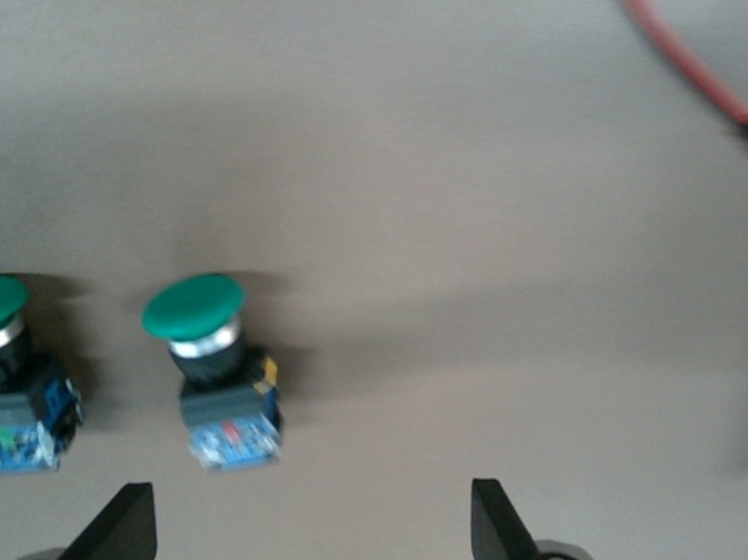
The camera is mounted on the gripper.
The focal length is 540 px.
The breadth of the green-capped button at pixel column 190, row 310 is about 38 mm.
